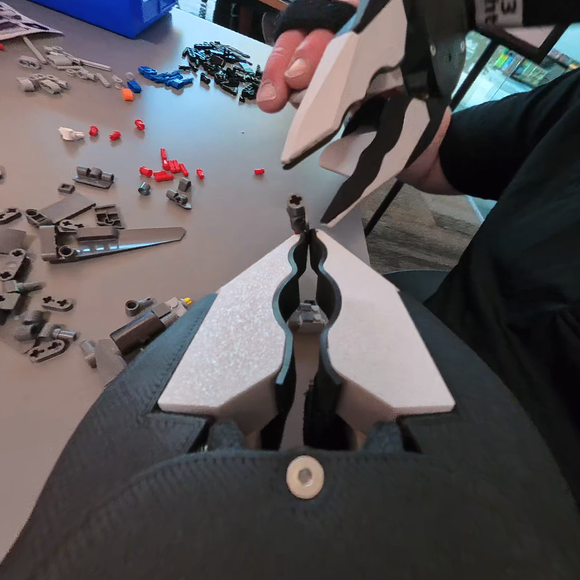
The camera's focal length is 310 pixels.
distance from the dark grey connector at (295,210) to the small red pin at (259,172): 217 mm
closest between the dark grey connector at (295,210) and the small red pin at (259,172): the dark grey connector
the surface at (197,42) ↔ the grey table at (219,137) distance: 272 mm
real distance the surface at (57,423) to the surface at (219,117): 341 mm
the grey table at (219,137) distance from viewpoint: 338 mm
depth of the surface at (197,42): 470 mm
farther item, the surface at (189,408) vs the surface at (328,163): the surface at (328,163)
